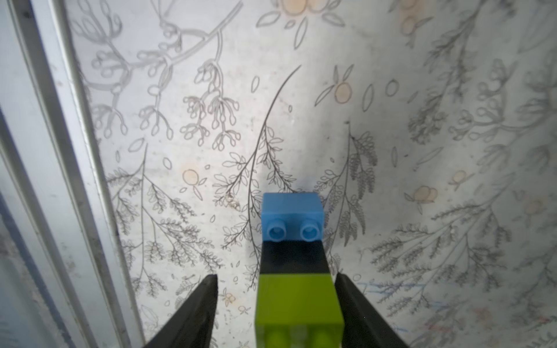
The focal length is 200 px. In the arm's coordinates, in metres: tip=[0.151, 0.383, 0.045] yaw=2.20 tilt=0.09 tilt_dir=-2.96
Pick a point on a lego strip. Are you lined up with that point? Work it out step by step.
Lego strip: pixel (294, 256)
Spot straight below the gripper: (276, 285)
Error right in the image ≈ 0.009 m
Error up in the image ≈ 0.014 m
Image right, in the arm's axes = (cos(yaw), sin(yaw)) = (cos(2.20), sin(2.20)) = (-0.589, 0.808)
Image up, in the arm's axes = (-sin(yaw), cos(yaw)) = (-0.808, -0.589)
Move = error right × image right + error up × image up = 0.009 × (-0.589, 0.808) + 0.014 × (-0.808, -0.589) = (-0.017, -0.001) m
Target = tip + move = (0.151, 0.383) + (-0.017, -0.001) = (0.134, 0.382) m
Length of the move = √((-0.017)² + (-0.001)²) = 0.017 m
Lined up (within 0.02 m)? 0.017 < 0.02, so yes
